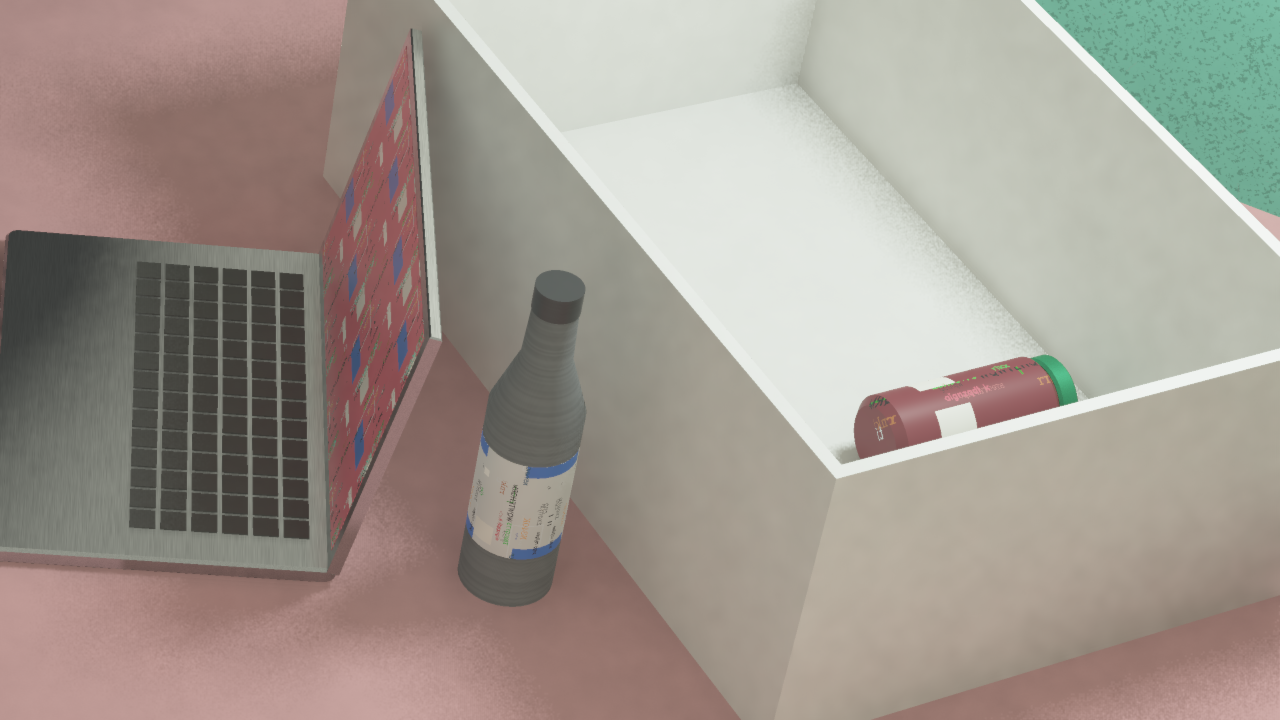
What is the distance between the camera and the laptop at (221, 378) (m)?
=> 2.52 m
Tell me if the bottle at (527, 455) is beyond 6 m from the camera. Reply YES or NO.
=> NO
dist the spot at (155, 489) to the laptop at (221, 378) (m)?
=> 0.12 m
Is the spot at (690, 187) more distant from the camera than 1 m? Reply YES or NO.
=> YES
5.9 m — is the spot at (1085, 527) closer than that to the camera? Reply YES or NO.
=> YES
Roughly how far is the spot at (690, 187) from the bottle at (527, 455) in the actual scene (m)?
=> 0.49 m
